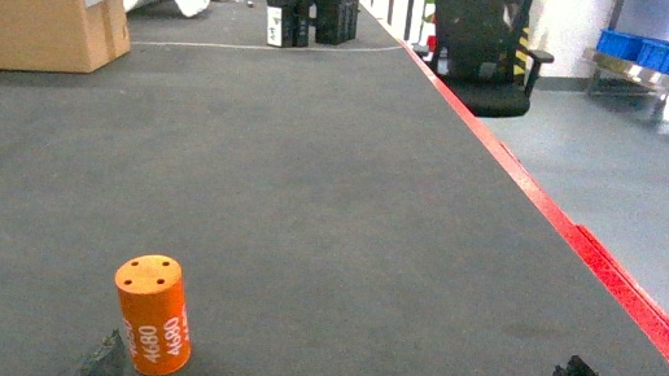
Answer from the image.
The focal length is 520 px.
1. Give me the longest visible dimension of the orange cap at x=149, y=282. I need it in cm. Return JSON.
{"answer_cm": 8.9}
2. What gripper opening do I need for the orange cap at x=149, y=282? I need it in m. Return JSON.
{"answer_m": 0.042}
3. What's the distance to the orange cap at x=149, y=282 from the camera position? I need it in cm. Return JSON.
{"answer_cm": 35.4}
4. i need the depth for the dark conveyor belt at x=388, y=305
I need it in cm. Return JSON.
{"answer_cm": 46.8}
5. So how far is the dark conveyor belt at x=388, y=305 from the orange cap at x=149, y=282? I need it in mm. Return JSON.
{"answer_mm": 220}
